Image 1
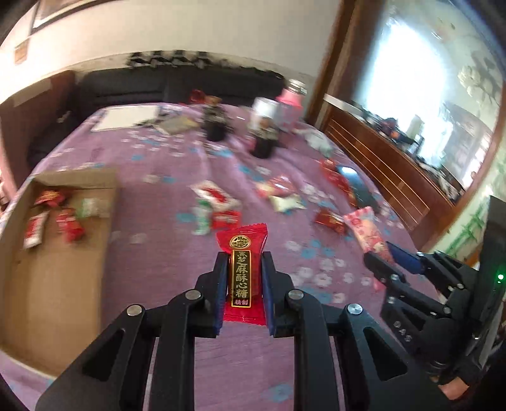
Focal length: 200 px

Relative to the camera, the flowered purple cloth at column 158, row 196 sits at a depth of 29.0 centimetres.
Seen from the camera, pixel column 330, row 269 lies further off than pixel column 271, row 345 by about 8.8 centimetres.
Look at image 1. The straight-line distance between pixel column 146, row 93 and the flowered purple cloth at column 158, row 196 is 131.8 centimetres.
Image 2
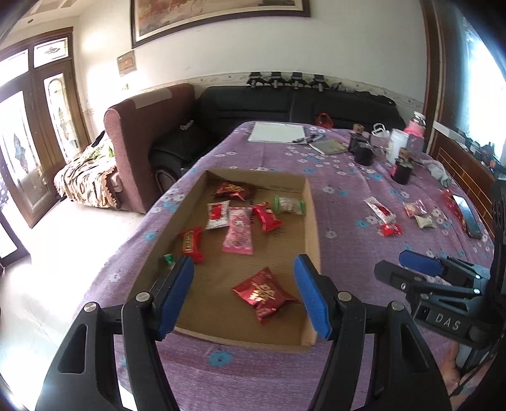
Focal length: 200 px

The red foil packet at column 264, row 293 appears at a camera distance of 19.9 centimetres.
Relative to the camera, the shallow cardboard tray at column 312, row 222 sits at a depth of 27.4 centimetres.
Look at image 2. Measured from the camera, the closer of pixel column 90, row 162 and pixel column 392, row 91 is pixel column 392, row 91.
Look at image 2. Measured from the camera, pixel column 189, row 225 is 31.4 centimetres away.
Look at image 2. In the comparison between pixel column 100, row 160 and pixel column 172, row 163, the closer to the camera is pixel column 172, row 163.
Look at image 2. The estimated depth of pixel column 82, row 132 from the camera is 209.8 centimetres.
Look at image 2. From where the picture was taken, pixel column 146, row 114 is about 113.6 centimetres away.
